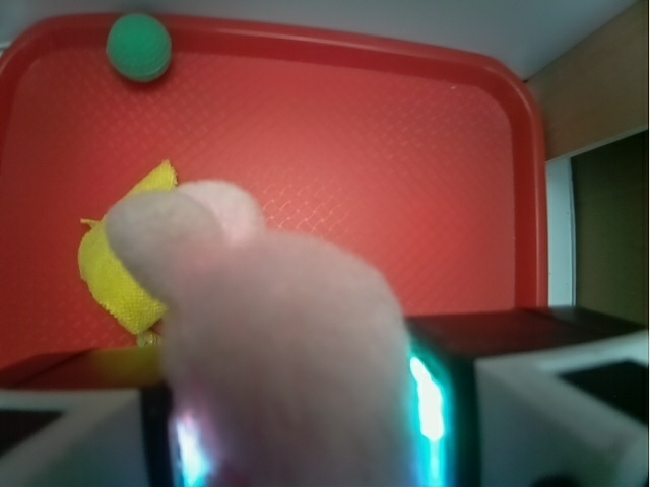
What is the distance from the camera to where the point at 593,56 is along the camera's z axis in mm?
184

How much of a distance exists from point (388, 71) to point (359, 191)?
95 millimetres

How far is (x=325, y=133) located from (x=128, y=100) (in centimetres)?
13.4

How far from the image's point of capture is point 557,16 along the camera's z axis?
7.31 inches

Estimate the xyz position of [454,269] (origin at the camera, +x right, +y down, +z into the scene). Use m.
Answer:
(0.107, 0.015, 0.243)

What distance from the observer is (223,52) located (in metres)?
0.226

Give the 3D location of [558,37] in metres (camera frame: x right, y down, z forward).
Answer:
(0.165, -0.140, 0.201)

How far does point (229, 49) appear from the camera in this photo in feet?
0.737

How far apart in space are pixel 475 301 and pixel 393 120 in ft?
0.482

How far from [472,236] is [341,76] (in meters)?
0.152

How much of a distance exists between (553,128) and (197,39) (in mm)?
254

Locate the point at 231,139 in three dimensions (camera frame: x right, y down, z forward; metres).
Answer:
(-0.052, -0.074, 0.225)

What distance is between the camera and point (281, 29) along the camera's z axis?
0.223 m

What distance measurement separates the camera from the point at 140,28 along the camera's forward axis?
0.192m

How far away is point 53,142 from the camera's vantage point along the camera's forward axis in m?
0.207

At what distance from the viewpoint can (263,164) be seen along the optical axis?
0.744 feet

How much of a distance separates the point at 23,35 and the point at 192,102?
0.419 ft

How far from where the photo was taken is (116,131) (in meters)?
0.213
